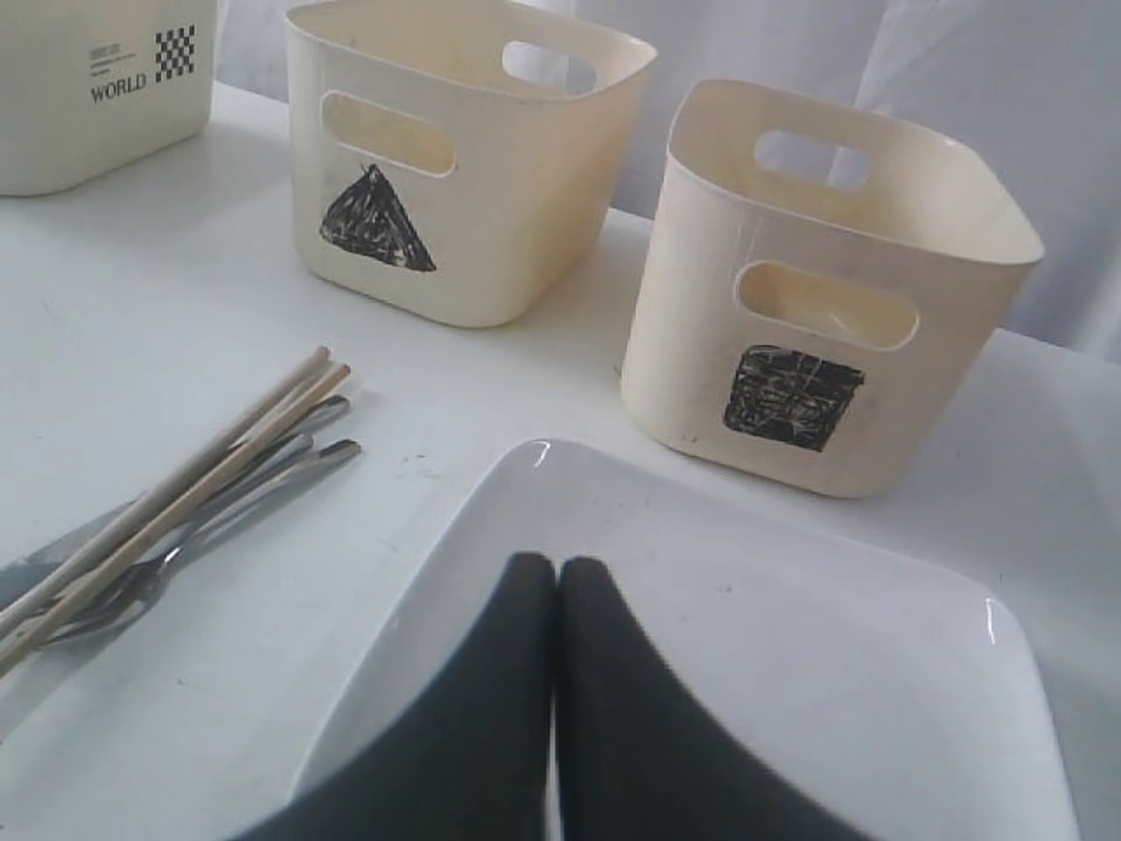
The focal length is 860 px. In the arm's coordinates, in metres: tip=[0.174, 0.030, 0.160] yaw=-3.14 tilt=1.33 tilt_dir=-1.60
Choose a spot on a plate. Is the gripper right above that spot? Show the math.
Plate: at (841, 666)
Spot straight below the gripper: below the picture
Error right in the picture ≈ 0.146 m
Error up in the picture ≈ 0.149 m
Picture right, in the arm's axes = (cos(yaw), sin(yaw)) = (cos(-3.14), sin(-3.14)) = (-1.000, -0.002)
Picture up, in the arm's axes = (-sin(yaw), cos(yaw)) = (0.002, -1.000)
Move = error right × picture right + error up × picture up = 0.146 × (-1.000, -0.002) + 0.149 × (0.002, -1.000) = (-0.146, -0.149) m
Target = tip + move = (0.174, 0.030) + (-0.146, -0.149) = (0.028, -0.119) m
Length of the move = √((-0.146)² + (-0.149)²) = 0.209 m
Lined up (within 0.02 m)? 0.209 ≥ 0.02, so no
